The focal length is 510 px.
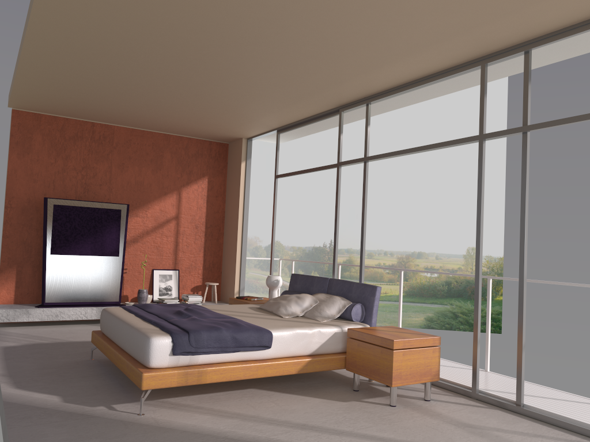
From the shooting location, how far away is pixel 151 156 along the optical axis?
28.3 feet

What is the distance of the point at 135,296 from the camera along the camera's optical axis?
843 centimetres

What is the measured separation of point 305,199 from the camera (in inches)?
1015

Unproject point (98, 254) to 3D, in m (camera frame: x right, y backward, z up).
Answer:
(-2.97, -7.71, -0.50)

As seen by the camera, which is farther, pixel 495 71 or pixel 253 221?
pixel 253 221

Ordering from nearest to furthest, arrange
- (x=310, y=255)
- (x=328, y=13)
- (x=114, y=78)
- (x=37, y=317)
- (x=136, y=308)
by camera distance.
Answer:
(x=328, y=13), (x=136, y=308), (x=114, y=78), (x=37, y=317), (x=310, y=255)

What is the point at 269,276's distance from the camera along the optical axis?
6761mm

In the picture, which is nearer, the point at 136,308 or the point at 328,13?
the point at 328,13

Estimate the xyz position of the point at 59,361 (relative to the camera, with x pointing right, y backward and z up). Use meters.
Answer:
(-2.44, -5.29, -1.46)

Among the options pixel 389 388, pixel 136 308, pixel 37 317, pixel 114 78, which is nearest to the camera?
pixel 389 388

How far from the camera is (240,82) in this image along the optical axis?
19.2 feet

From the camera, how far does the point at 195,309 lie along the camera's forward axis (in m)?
5.07

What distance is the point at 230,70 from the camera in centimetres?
548

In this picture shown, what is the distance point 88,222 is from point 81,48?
3.32 m

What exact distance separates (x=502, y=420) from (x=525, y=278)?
1.17 m

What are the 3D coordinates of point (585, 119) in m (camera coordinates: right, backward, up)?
(2.23, -3.93, 0.78)

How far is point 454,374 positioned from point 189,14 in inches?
166

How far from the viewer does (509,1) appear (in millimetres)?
3726

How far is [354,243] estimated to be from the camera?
25.3 metres

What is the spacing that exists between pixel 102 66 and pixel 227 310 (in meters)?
2.98

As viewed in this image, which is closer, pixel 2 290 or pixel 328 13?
pixel 328 13

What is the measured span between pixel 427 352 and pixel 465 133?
22.4 meters

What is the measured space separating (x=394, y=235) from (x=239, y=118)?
733 inches
